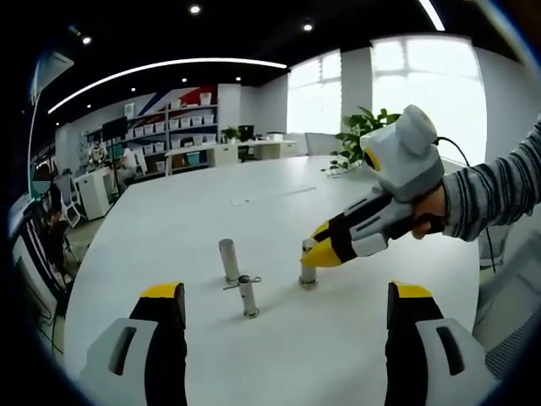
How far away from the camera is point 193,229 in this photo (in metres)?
0.359

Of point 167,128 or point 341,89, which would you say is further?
point 167,128

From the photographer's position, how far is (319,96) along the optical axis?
10.417 ft

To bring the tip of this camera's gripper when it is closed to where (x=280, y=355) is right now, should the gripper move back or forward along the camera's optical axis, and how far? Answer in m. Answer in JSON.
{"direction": "forward", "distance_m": 0.020}

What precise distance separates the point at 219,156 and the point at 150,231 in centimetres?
253.2

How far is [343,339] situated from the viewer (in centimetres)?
14.8

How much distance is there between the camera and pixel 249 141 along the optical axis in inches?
130.56

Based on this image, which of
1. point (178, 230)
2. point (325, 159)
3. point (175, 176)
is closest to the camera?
point (178, 230)

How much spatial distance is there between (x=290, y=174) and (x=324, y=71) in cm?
345.1

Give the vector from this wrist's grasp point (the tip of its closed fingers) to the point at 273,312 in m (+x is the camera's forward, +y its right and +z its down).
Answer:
(0.073, -0.013, 0.067)

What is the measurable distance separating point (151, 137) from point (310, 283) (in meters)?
5.273

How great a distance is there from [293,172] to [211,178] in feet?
1.236

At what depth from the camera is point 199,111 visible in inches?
161.51

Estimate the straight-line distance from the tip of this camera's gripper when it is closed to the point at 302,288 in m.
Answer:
0.124

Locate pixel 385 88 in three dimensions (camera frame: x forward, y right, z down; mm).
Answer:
(1911, 1563, -1787)

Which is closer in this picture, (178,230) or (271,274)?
(271,274)

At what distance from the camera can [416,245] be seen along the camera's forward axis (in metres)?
0.294

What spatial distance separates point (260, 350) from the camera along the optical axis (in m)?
0.140

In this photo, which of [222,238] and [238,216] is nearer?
[222,238]

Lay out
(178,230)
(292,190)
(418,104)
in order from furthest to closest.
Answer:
1. (418,104)
2. (292,190)
3. (178,230)

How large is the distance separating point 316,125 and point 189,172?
325.0cm

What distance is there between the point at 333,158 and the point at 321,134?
30.7 centimetres

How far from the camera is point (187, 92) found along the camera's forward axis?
12.869 ft

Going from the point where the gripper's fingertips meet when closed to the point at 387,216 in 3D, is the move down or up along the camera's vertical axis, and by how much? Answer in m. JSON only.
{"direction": "up", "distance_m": 0.051}

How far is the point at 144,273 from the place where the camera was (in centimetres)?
21.9

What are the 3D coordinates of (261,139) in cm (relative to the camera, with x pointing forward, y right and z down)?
(365.0, -43.1, -144.9)

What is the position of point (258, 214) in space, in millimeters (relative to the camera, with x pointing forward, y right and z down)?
(430, -56, 17)
